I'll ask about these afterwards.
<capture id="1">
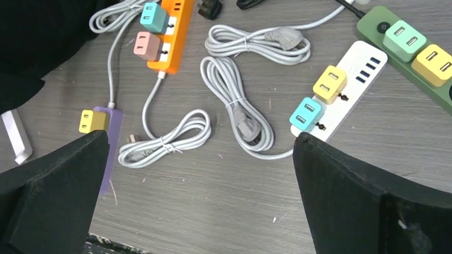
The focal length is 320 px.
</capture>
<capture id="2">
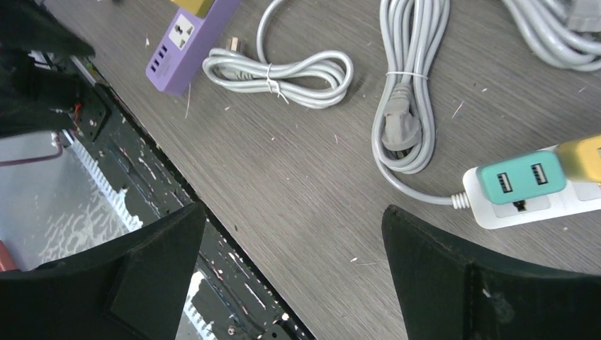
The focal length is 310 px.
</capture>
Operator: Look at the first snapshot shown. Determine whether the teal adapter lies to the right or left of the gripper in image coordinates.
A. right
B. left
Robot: B
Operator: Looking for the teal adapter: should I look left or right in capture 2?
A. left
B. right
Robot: B
